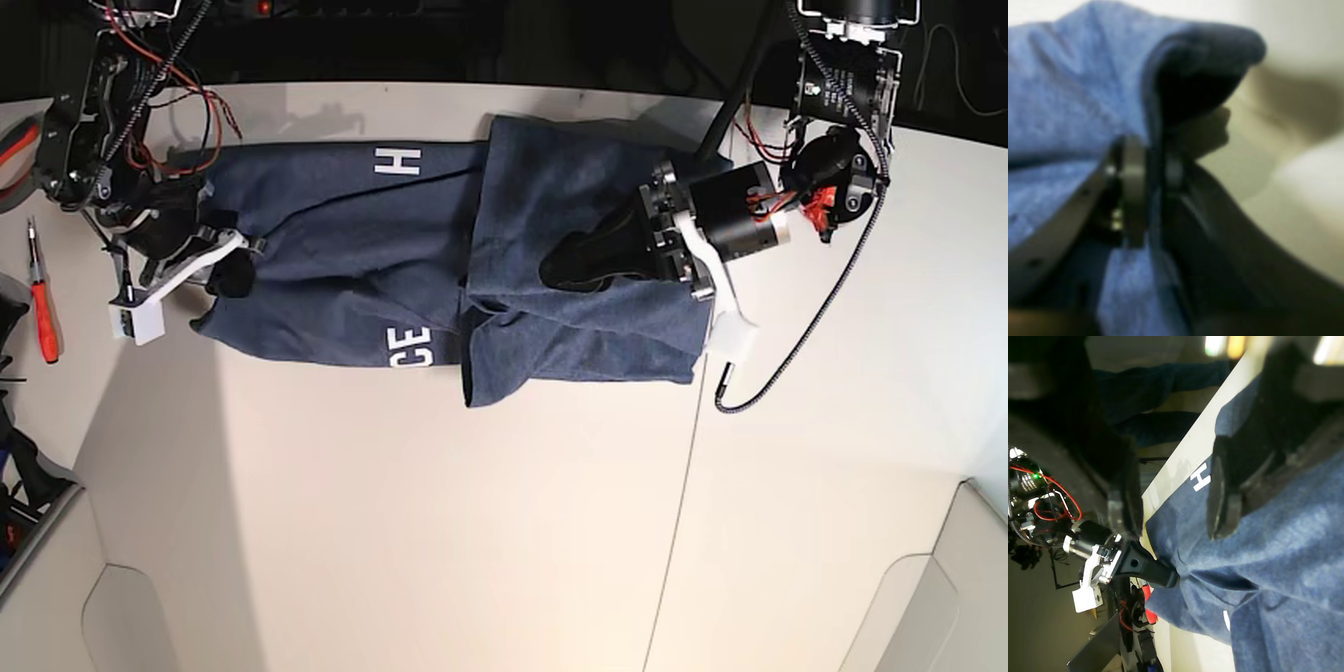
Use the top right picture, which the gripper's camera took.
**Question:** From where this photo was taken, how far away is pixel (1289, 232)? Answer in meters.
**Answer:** 0.117 meters

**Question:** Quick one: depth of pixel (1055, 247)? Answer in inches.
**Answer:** 2.3 inches

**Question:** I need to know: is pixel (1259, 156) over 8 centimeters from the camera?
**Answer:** yes

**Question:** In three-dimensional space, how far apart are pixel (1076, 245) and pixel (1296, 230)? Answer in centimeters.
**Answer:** 9.2 centimeters

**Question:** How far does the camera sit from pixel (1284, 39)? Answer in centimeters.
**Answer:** 11.5 centimeters

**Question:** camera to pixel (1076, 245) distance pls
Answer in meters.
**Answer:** 0.060 meters

